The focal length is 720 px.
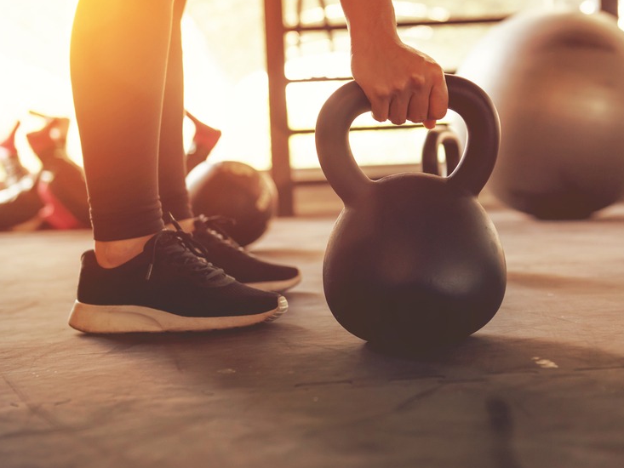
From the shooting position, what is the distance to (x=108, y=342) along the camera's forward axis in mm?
1237

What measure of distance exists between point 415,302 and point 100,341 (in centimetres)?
57

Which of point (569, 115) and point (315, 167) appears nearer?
point (569, 115)

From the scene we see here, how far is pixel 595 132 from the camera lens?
263 centimetres

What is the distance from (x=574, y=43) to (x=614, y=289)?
1.48 metres

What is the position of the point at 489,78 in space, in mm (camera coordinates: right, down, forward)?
(699, -610, 2805)

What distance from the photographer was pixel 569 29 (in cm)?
274

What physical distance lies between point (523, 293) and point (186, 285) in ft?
2.37

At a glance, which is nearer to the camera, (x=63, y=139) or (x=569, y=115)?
(x=569, y=115)

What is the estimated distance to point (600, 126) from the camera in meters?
2.62

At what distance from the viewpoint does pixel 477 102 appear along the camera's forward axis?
101 cm

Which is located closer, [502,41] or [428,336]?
[428,336]

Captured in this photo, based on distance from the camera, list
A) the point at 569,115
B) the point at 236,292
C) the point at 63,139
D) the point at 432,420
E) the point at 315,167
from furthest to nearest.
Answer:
the point at 315,167 > the point at 63,139 > the point at 569,115 > the point at 236,292 > the point at 432,420

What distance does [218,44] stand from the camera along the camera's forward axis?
9383 millimetres

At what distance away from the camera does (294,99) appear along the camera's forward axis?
4873 millimetres

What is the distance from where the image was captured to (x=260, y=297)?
4.15 feet

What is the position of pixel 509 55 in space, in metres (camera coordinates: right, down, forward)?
(0.77, -0.70, 2.79)

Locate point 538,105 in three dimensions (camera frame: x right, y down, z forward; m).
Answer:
(0.84, -0.48, 2.63)

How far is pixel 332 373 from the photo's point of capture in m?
0.98

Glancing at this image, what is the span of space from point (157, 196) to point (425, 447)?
0.72 m

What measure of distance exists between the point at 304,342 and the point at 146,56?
20.6 inches

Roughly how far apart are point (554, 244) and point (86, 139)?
1659 millimetres

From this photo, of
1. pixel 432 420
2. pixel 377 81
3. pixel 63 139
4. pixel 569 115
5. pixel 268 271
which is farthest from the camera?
pixel 63 139
